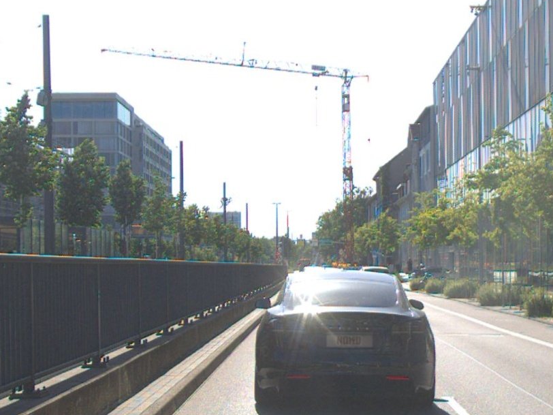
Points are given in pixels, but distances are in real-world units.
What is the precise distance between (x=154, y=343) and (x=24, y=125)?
23386 mm

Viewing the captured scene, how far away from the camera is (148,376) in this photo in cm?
1234

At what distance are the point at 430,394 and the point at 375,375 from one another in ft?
2.97

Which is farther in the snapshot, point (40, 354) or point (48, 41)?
point (48, 41)

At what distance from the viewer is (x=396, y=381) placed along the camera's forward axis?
35.2 feet

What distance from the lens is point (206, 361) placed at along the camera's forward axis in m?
15.3

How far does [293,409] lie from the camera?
11066mm

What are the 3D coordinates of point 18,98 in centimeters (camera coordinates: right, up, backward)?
(-806, 322, -3523)

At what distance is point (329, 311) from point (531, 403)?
273 cm

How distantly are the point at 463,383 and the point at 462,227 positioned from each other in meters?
42.0

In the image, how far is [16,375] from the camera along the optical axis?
786 centimetres

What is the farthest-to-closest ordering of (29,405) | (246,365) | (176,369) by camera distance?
(246,365) > (176,369) > (29,405)

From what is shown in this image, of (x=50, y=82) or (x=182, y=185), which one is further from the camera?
(x=182, y=185)

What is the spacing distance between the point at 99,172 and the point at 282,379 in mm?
34188

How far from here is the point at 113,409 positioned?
1003 cm

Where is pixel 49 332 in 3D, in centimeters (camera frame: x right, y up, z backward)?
(-179, -94, -878)

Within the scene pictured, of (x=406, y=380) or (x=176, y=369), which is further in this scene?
(x=176, y=369)

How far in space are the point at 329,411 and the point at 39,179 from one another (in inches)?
984

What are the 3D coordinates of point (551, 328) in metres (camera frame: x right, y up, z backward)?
(6.84, -2.85, -26.88)

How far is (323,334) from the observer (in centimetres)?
1083

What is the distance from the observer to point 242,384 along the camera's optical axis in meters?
13.7

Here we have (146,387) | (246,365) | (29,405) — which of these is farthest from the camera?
(246,365)

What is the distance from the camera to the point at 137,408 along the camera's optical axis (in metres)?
10.1
